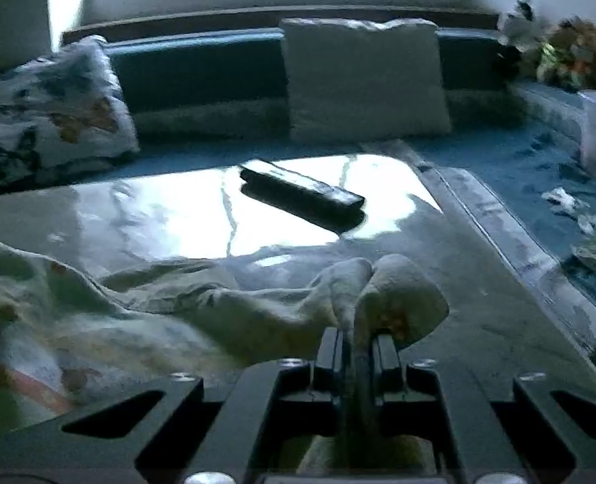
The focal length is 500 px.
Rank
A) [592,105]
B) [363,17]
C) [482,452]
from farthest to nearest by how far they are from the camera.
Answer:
1. [363,17]
2. [592,105]
3. [482,452]

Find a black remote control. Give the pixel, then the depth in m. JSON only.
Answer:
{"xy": [301, 193], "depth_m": 0.511}

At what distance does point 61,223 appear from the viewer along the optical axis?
1.655ft

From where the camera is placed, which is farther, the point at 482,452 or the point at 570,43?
the point at 570,43

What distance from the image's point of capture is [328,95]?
176.4cm

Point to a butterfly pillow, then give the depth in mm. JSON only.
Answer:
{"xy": [48, 120], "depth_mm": 1528}

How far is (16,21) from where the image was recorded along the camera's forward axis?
1.698 m

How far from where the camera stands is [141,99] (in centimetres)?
179.6

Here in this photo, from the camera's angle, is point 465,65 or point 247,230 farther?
point 465,65

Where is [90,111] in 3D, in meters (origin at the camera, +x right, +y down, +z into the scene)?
(-0.732, -0.440, 1.581)

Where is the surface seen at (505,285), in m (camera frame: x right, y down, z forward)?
(0.164, 0.036, 0.370)

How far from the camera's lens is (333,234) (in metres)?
0.457

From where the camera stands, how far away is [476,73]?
1.862 m

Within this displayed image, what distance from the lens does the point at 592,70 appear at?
1518mm

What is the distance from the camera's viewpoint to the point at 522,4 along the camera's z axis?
5.960ft

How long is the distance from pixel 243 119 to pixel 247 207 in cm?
142.2

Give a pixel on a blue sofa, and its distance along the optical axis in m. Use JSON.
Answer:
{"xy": [495, 160], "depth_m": 1.477}

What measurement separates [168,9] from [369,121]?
4.367 ft

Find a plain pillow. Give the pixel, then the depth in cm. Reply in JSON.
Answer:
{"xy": [365, 80], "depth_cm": 174.7}

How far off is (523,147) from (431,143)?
0.327 meters

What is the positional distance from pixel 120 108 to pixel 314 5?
4.251 feet
